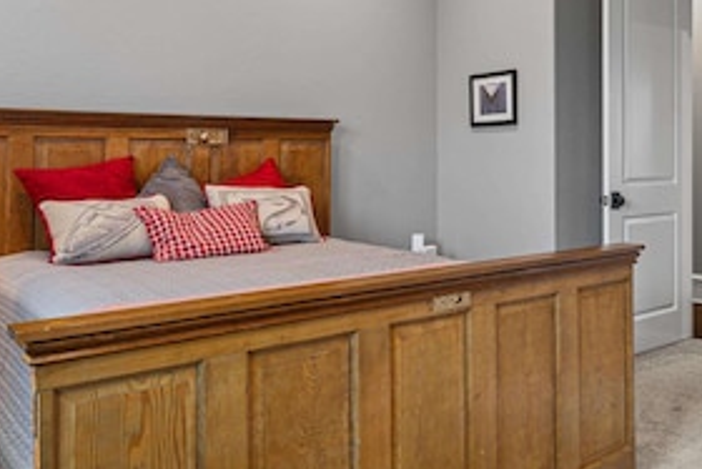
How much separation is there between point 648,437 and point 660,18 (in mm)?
2373

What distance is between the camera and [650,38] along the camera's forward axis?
3750 mm

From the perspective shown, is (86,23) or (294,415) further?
(86,23)

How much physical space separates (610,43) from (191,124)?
220 centimetres

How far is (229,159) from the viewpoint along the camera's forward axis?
12.5 ft

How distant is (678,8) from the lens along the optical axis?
3.87m

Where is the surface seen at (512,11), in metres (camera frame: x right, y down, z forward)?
(0.95, -1.31, 3.93)

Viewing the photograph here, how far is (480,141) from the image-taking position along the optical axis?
4.26 meters

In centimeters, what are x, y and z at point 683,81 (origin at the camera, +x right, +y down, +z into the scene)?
(202, -93, 396)

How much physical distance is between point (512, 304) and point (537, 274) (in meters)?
0.12

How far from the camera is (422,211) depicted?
455cm

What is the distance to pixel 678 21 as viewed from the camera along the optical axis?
12.7 feet

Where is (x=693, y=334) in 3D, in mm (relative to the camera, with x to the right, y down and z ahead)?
(2213, 651, 4320)

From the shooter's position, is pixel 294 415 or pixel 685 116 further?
pixel 685 116

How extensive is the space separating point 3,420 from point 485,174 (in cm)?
286

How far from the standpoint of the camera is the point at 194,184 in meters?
3.48

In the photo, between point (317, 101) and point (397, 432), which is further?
point (317, 101)

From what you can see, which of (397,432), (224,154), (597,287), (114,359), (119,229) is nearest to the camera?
(114,359)

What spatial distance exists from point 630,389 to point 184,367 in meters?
1.57

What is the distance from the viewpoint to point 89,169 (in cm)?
336

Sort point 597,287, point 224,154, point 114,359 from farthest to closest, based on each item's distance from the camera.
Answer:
point 224,154, point 597,287, point 114,359

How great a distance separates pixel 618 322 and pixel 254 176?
2.10m

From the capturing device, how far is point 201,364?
156 cm
